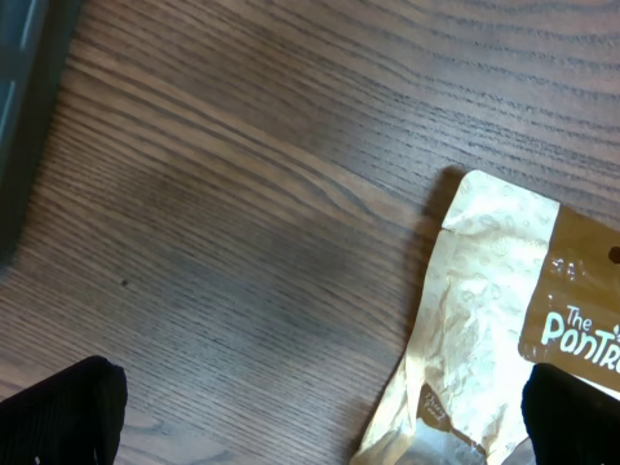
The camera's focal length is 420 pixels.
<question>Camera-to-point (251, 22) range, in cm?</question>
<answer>Roughly 18.5 cm from the viewpoint.</answer>
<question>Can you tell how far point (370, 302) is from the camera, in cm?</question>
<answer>Point (370, 302) sits about 20.8 cm away.</answer>
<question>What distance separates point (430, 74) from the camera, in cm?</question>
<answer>It's about 18.6 cm away.</answer>
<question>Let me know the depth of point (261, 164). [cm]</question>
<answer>Estimated at 19.7 cm.</answer>
